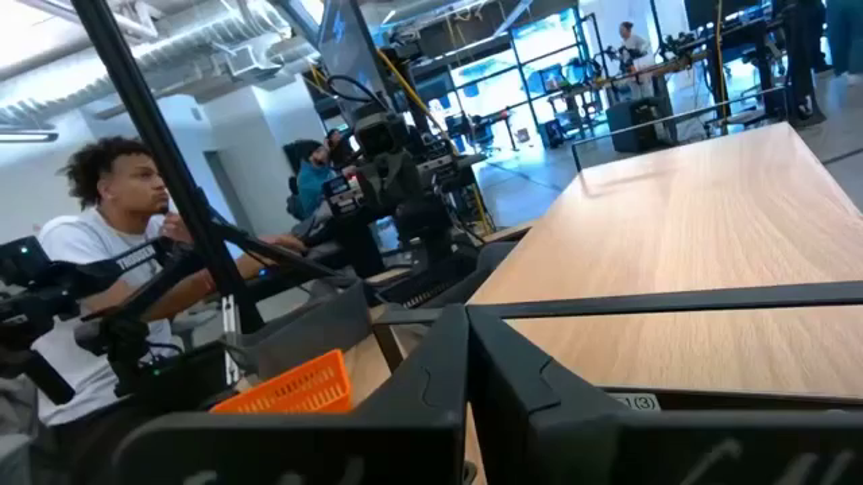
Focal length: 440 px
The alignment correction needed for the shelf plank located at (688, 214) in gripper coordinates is 18 centimetres to the right and 4 centimetres down.
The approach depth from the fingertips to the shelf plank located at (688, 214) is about 21 centimetres.
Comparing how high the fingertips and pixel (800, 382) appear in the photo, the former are higher.
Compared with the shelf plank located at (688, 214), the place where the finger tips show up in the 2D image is lower.
